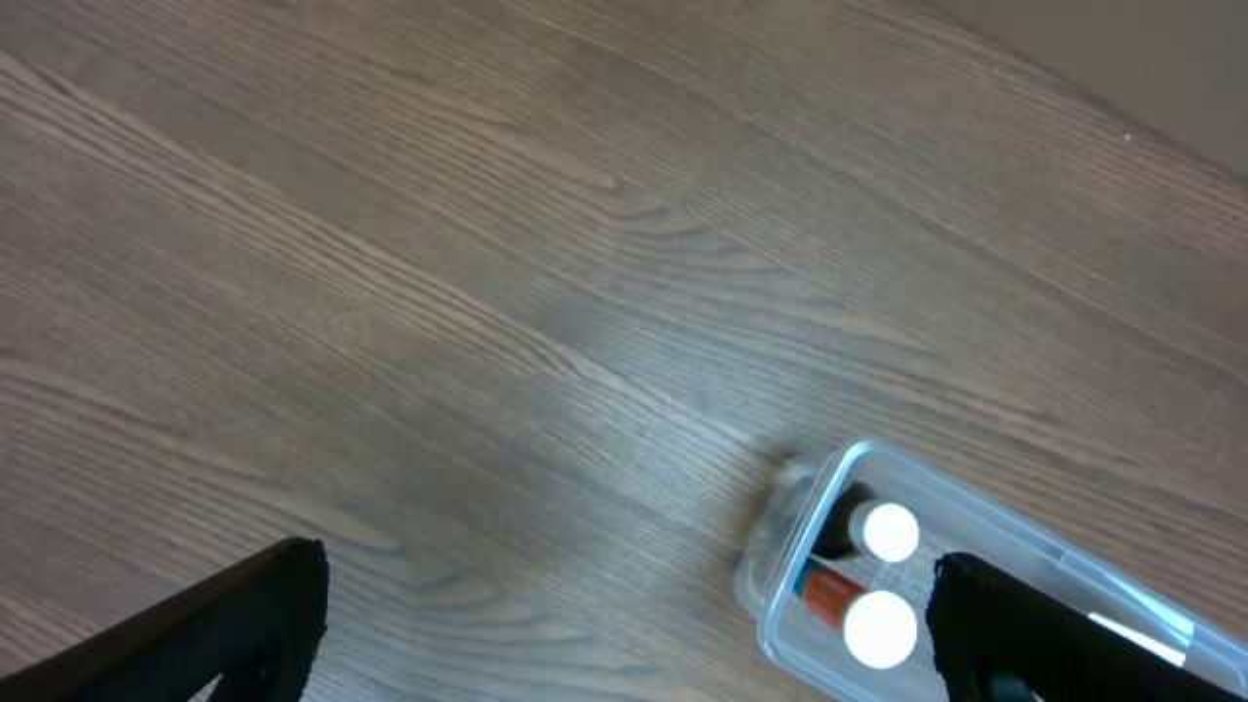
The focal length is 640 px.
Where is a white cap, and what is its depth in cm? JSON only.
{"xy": [882, 623], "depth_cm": 29.3}
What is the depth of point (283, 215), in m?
0.417
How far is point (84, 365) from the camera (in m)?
0.391
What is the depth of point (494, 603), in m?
0.403
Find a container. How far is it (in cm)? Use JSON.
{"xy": [968, 525], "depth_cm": 44.6}
